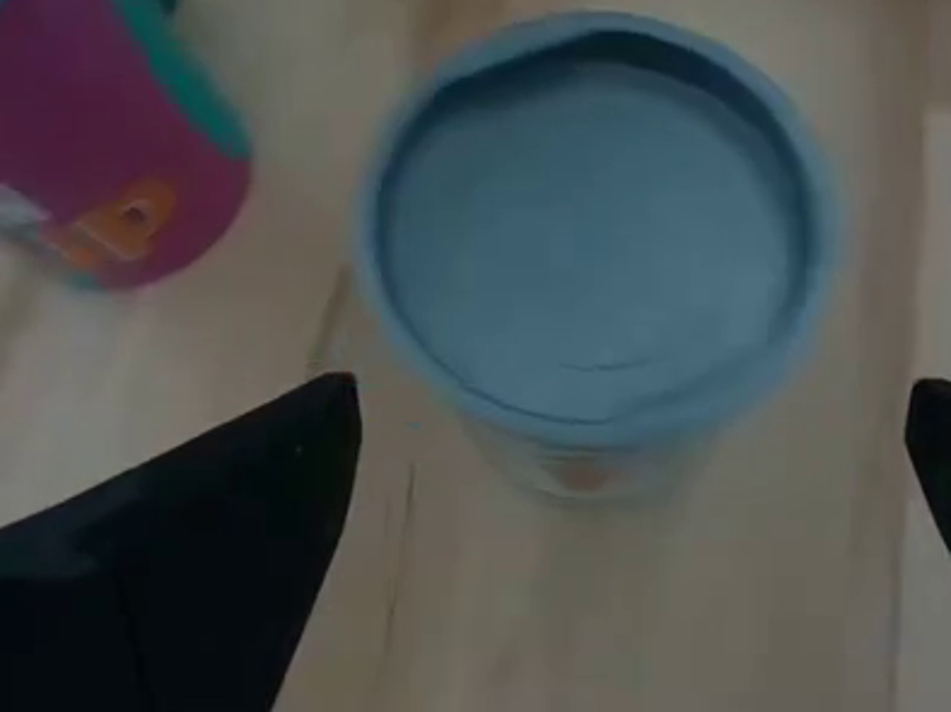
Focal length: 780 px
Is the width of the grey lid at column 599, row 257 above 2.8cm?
Yes
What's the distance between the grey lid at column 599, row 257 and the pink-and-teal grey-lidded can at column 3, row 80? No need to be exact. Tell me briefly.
It comes to 10cm.
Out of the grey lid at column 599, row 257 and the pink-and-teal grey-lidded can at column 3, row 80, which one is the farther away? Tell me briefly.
The pink-and-teal grey-lidded can, by depth.
